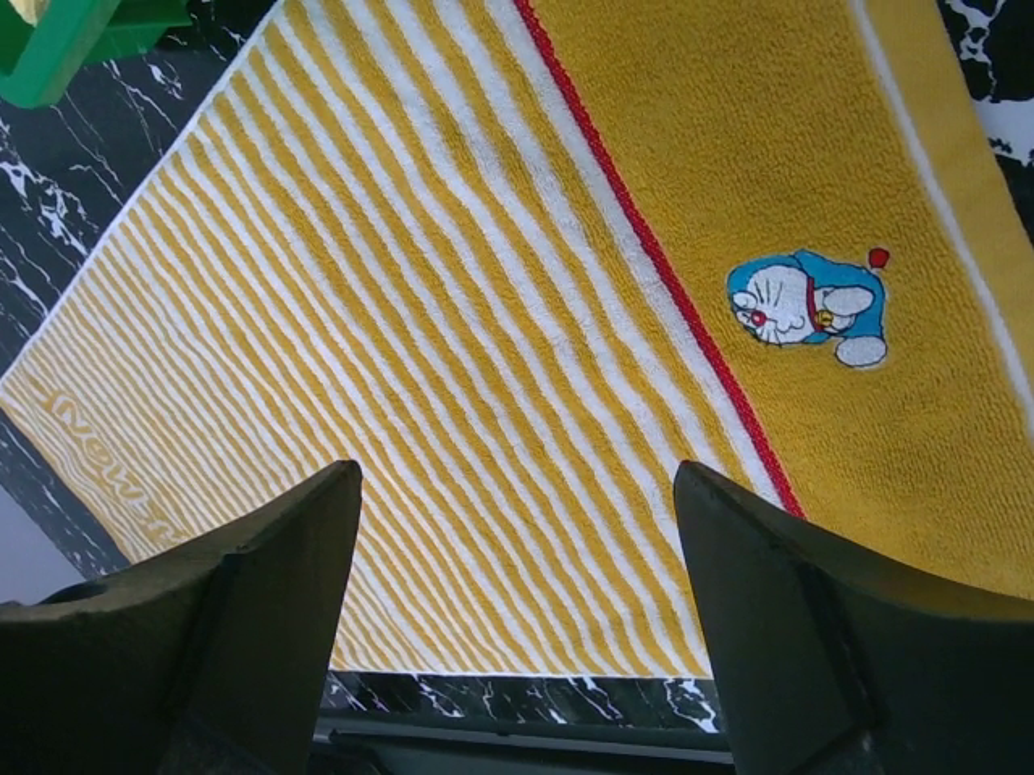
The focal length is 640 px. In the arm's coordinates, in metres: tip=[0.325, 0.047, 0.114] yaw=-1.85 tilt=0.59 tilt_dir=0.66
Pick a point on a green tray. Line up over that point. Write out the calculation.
Green tray: pixel (76, 33)
Where the gripper would land: (652, 323)
Gap right in the image: about -0.190 m
Gap up in the image: about 0.091 m
Image right, in the arm's axes = (cos(yaw), sin(yaw)) = (cos(-1.85), sin(-1.85)) = (-0.276, -0.961)
Image up, in the arm's axes = (-sin(yaw), cos(yaw)) = (0.961, -0.276)
Move = gap right * image right + gap up * image up = -0.190 * (-0.276, -0.961) + 0.091 * (0.961, -0.276) = (0.140, 0.157) m
Target = tip + move = (0.325, 0.047) + (0.140, 0.157) = (0.465, 0.204) m
Distance to move = sqrt(0.140^2 + 0.157^2) = 0.210 m
Lined up already (within 0.02 m)? 0.210 >= 0.02, so no
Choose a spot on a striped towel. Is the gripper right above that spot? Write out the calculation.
Striped towel: pixel (511, 254)
Where the gripper would land: (652, 323)
Gap right in the image: about -0.056 m
Gap up in the image: about 0.017 m
Image right, in the arm's axes = (cos(yaw), sin(yaw)) = (cos(-1.85), sin(-1.85)) = (-0.276, -0.961)
Image up, in the arm's axes = (-sin(yaw), cos(yaw)) = (0.961, -0.276)
Move = gap right * image right + gap up * image up = -0.056 * (-0.276, -0.961) + 0.017 * (0.961, -0.276) = (0.032, 0.049) m
Target = tip + move = (0.325, 0.047) + (0.032, 0.049) = (0.357, 0.096) m
Distance to move = sqrt(0.032^2 + 0.049^2) = 0.059 m
Lined up (within 0.02 m)? 0.059 >= 0.02, so no
